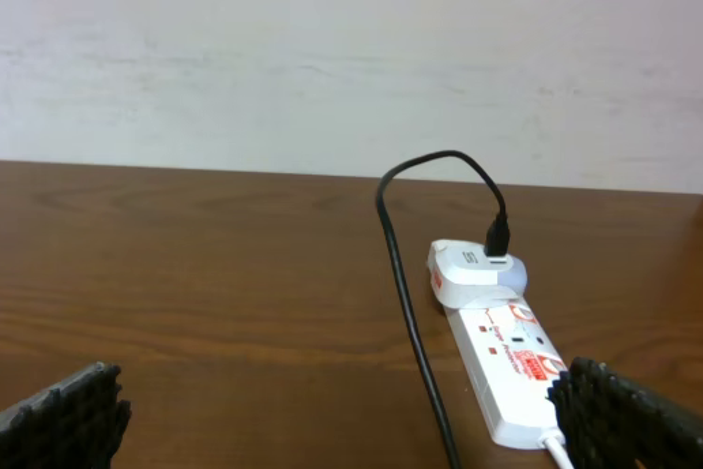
[request] Tell me if the white adapter is further right than the fingers. Yes or no?
[reply] Yes.
[request] how far ahead of the gripper tips is the white adapter along its axis
Measure in centimeters. Roughly is fine. Use a full sentence.
[reply] The white adapter lies ahead of the gripper tips, along the gripper axis, by 16 cm.
